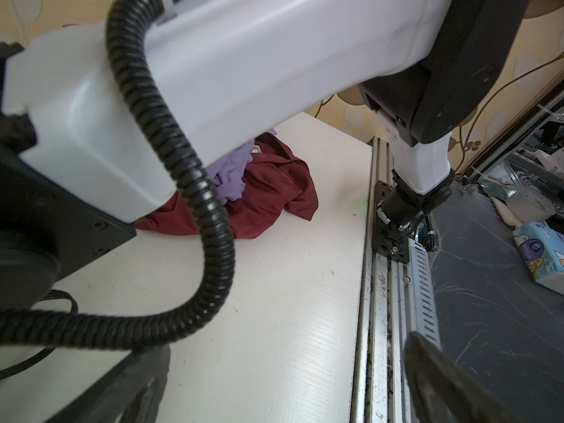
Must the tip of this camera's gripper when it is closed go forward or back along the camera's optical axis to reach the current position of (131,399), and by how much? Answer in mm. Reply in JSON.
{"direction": "back", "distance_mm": 20}

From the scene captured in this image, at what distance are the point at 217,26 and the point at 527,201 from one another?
35.17 inches

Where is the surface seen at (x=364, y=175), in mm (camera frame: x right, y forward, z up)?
(199, 562, 81)

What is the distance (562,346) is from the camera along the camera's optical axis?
0.414m

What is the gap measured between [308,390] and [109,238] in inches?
10.21

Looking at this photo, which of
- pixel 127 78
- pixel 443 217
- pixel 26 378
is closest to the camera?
pixel 127 78

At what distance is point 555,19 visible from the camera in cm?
45.2

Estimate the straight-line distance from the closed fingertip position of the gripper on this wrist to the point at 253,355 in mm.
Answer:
209

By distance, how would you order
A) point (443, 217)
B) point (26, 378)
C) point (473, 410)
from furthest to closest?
1. point (443, 217)
2. point (26, 378)
3. point (473, 410)

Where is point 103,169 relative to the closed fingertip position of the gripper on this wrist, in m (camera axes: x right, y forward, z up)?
(-0.075, 0.005, 0.067)

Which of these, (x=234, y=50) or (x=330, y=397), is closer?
(x=234, y=50)

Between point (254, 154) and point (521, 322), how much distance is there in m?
0.572

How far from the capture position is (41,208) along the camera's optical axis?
0.093 metres

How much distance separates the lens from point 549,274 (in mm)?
480

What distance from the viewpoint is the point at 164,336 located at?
88 millimetres

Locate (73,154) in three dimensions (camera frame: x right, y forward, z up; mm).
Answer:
(-78, 91, 20)

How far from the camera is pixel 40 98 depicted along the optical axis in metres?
0.087

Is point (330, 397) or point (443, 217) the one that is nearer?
point (330, 397)

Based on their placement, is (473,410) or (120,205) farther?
(120,205)

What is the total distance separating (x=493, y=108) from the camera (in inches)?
22.47

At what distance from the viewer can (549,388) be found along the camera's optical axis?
13.97 inches

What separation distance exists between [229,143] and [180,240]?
0.785 ft

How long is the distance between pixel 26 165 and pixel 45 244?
0.034m

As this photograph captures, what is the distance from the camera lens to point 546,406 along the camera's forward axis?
33.7cm

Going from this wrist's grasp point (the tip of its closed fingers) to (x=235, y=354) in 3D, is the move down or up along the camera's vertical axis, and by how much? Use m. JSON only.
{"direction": "down", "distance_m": 0.100}

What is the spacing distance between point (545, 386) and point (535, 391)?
0.028 m

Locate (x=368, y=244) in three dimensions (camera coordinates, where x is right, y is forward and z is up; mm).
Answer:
(158, 427, -57)
